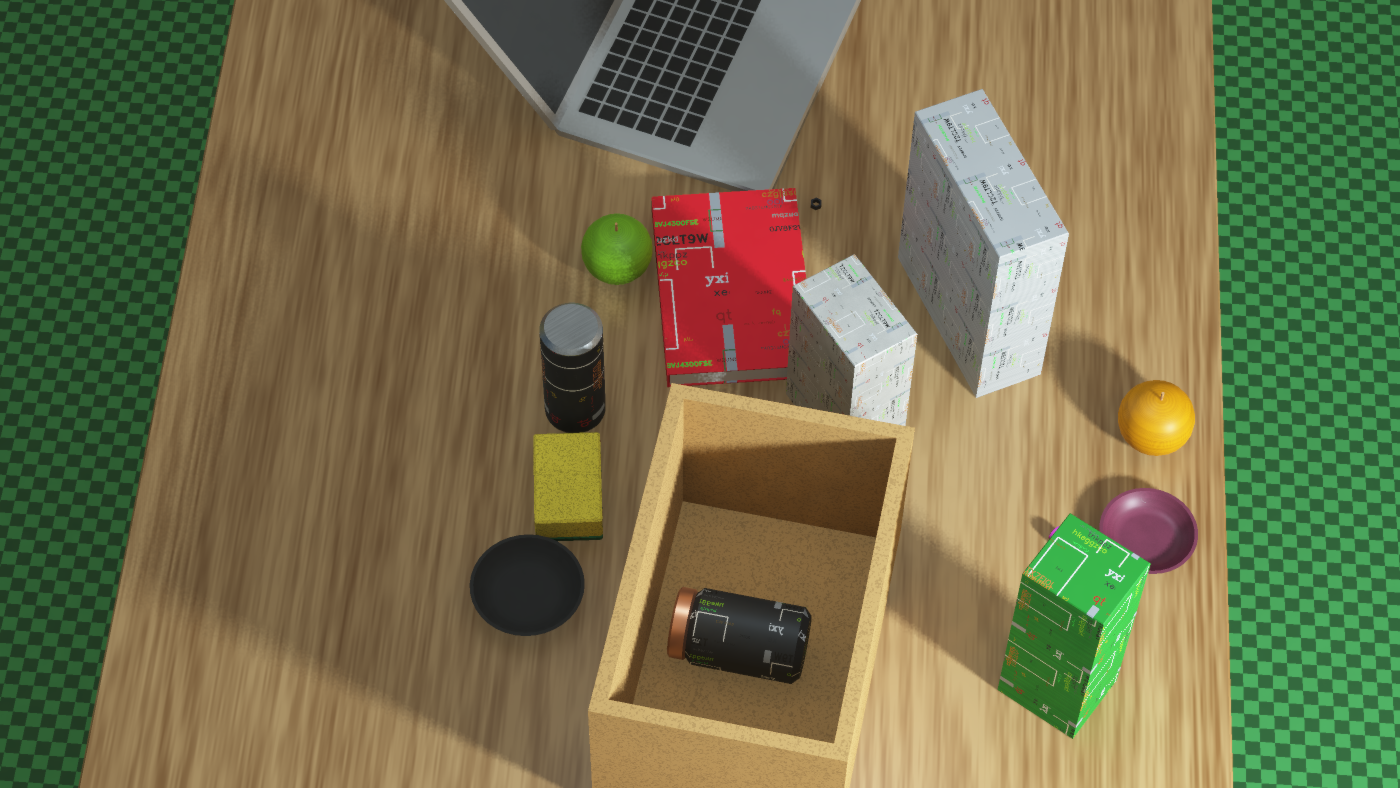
Prompt: The can seen at 573,367 is how far from the camera? (in metres) Tell me briefly.
Response: Depth: 2.46 m.

Prompt: Roughly how far is the bowl seen at 527,585 from the can seen at 573,367 in the actual scene? (in metres) Tell me briefly.
Response: Looks like 0.19 m.

Prompt: Find the distance between the box seen at 849,346 and the camera. (in metres) Tell me briefly.
Response: Roughly 2.40 m from the viewpoint.

Prompt: In this picture, how far from the camera is the surface at 7,719? (in metres) Tell me briefly.
Response: Close to 3.30 m.

Prompt: distance camera the bowl seen at 527,585
(in metres) Tell me briefly.
Response: Approximately 2.47 m.

Prompt: How far from the camera would you say the surface at 577,370 is? (in metres) Answer in a sentence.
Response: It's about 2.46 m away.

Prompt: Kindly provide the distance between the box seen at 849,346 and the surface at 761,135. (in metres) Tell me briefly.
Response: approx 0.37 m

Prompt: camera to the surface at 663,255 distance pls
(in metres) Answer in a sentence.
Response: The surface at 663,255 sits about 2.63 m away.

